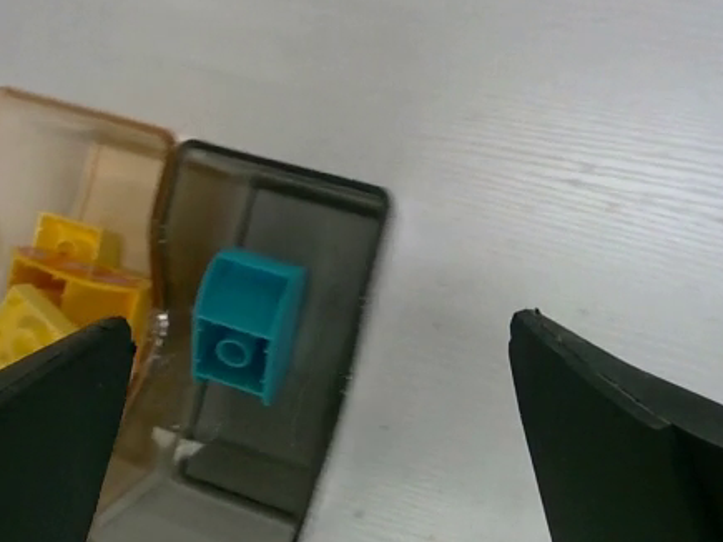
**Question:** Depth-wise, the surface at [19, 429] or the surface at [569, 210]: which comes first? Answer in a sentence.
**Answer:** Of the surface at [19, 429] and the surface at [569, 210], the camera is closer to the surface at [19, 429].

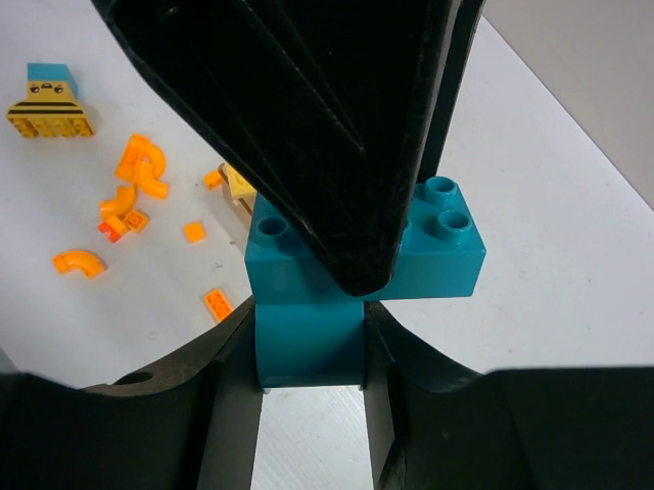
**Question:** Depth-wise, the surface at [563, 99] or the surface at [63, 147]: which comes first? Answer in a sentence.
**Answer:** Of the surface at [563, 99] and the surface at [63, 147], the camera is closer to the surface at [63, 147].

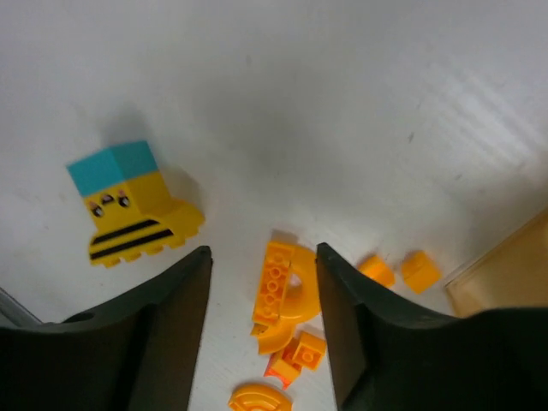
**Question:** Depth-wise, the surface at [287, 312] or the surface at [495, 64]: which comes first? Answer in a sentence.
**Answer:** Of the surface at [287, 312] and the surface at [495, 64], the camera is closer to the surface at [495, 64].

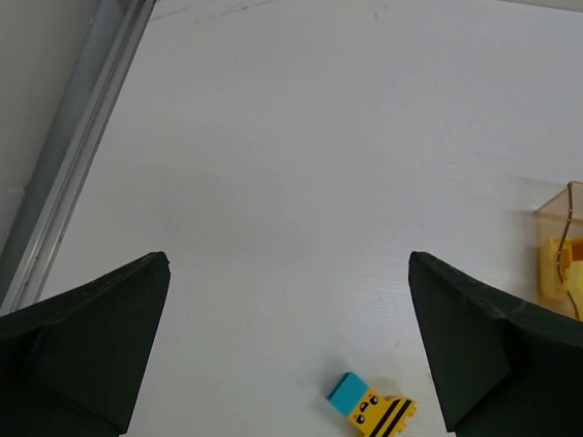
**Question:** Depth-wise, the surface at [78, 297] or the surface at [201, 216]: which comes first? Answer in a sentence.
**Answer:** Of the surface at [78, 297] and the surface at [201, 216], the camera is closer to the surface at [78, 297].

